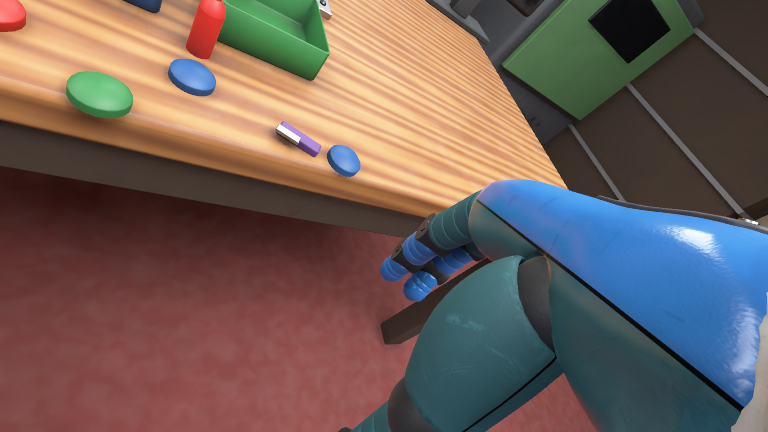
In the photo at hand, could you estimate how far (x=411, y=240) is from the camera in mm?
184

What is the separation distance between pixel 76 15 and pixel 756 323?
19.08 inches

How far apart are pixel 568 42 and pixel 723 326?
9.457ft

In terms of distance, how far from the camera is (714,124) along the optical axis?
248.6 centimetres

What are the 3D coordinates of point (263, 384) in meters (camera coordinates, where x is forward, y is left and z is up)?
(1.011, 0.329, -0.460)

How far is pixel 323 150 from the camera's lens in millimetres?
450

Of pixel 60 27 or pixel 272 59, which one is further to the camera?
pixel 272 59

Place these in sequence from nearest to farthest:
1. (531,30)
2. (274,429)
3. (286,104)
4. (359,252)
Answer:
(286,104) → (274,429) → (359,252) → (531,30)

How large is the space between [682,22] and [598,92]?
62.1 centimetres

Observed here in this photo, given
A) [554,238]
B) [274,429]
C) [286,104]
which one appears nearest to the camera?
[554,238]

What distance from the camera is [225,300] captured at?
3.527ft

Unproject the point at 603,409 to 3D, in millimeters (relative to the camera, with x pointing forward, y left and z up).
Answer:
(61, -36, -32)

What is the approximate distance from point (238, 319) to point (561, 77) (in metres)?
2.672

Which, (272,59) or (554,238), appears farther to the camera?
(272,59)

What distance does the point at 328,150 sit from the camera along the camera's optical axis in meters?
0.456

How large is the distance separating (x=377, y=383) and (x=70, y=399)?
0.796 m

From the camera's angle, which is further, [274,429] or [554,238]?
[274,429]

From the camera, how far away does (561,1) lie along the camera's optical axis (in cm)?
223.0

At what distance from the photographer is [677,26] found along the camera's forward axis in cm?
251.7

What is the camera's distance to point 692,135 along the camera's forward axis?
257.1cm

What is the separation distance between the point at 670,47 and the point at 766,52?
0.514m

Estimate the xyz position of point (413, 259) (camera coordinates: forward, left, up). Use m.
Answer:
(0.185, -0.015, -0.022)

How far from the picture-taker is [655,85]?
280.2 centimetres
